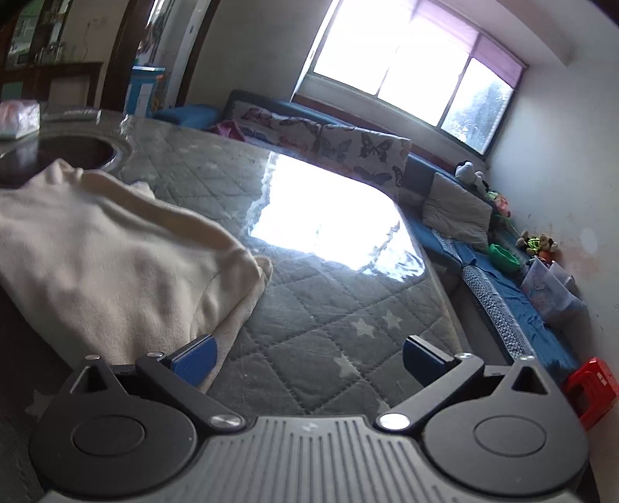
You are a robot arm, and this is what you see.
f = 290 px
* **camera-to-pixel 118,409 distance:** 0.05 m
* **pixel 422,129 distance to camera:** 2.40 m
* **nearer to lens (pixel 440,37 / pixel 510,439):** pixel 510,439
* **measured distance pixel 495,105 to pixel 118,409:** 3.50 m
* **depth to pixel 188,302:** 0.15 m
